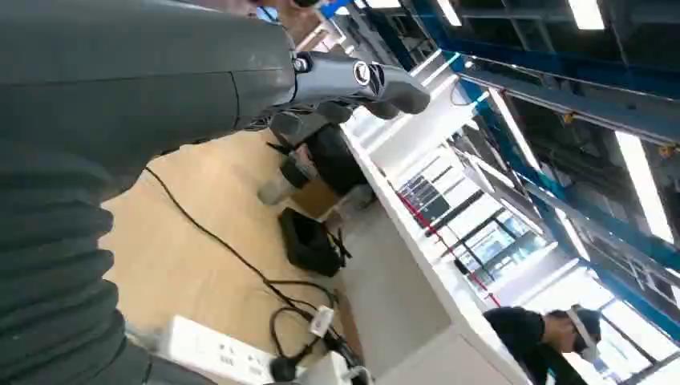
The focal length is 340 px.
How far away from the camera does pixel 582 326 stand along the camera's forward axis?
1482 mm
